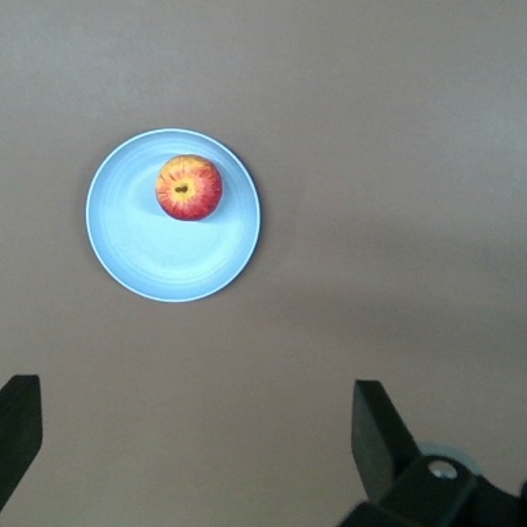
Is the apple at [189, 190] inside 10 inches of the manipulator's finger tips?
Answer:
No
